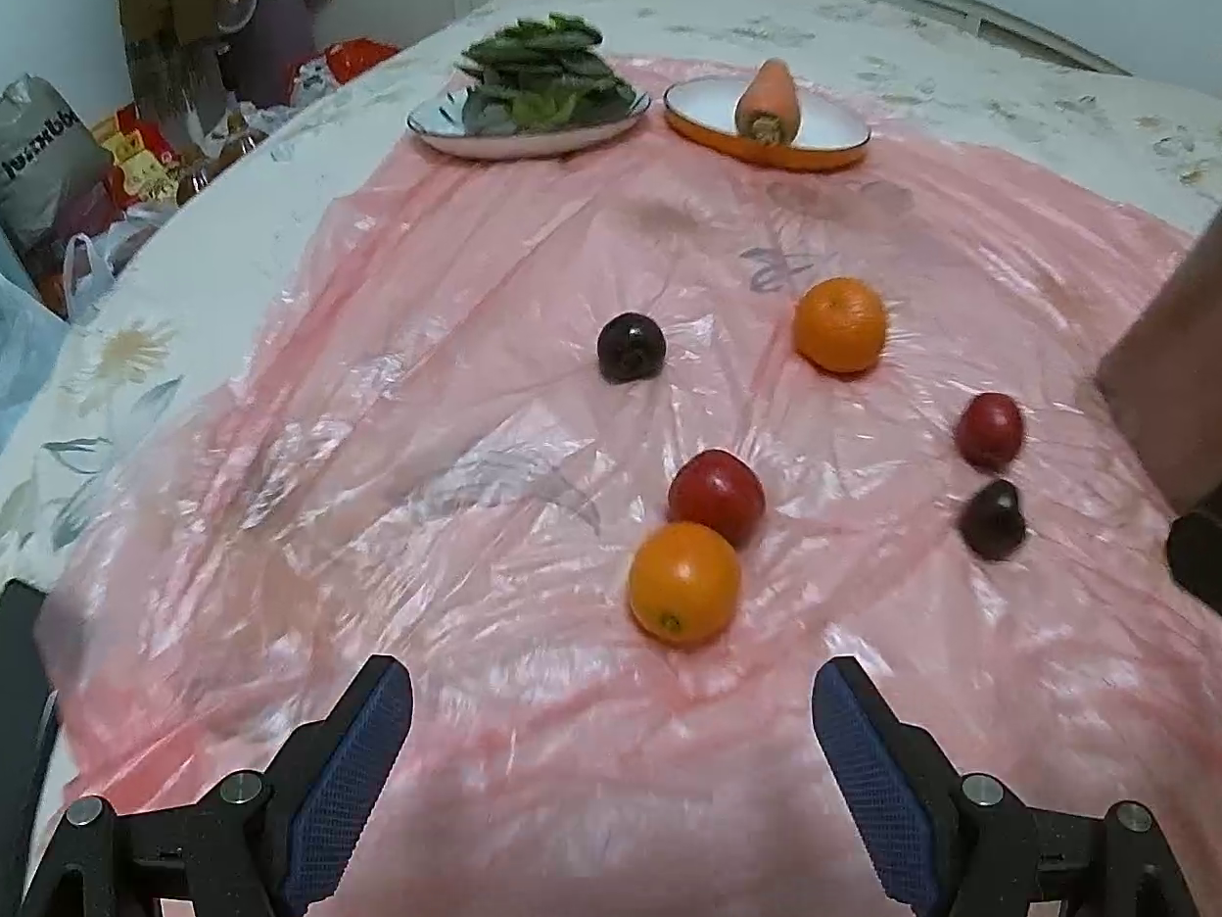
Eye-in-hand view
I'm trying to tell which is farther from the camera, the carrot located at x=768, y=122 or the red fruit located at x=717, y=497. the carrot
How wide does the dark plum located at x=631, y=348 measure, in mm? 28 millimetres
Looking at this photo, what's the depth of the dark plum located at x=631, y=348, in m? 0.239 metres
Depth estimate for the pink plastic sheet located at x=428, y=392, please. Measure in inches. 9.2 inches
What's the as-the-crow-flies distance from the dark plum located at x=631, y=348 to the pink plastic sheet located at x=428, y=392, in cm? 8.4 centimetres
